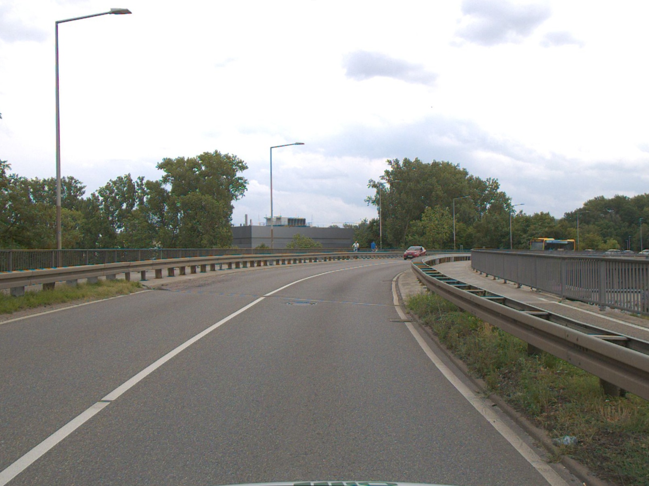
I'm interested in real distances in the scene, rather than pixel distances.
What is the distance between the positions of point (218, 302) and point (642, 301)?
9.35m

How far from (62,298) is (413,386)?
9.80m

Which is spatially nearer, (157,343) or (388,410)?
(388,410)

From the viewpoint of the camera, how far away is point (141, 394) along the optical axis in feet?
21.6

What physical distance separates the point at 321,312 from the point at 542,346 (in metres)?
8.06

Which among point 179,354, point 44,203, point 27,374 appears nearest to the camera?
point 27,374

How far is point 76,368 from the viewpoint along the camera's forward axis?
774 centimetres

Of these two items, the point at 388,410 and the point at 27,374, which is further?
the point at 27,374

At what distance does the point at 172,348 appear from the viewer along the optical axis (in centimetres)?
929

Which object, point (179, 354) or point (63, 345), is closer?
point (179, 354)

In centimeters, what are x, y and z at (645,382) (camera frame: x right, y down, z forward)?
(230, 95, 474)

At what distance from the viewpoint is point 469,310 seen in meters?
10.0

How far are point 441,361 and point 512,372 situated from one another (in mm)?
1686

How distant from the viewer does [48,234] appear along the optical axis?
21.9 m

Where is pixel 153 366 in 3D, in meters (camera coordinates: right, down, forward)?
(-2.09, 1.43, 7.95)

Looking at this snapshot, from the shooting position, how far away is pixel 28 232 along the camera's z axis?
881 inches

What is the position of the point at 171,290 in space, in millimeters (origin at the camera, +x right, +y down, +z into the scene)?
(-4546, 1341, 19355)

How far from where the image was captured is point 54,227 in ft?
73.9

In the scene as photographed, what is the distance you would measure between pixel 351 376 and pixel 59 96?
59.8 feet

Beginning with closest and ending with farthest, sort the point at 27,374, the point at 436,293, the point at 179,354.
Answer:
1. the point at 27,374
2. the point at 179,354
3. the point at 436,293

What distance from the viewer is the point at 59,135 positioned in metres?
22.0

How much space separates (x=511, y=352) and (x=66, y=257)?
19.7 metres

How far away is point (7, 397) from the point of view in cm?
623
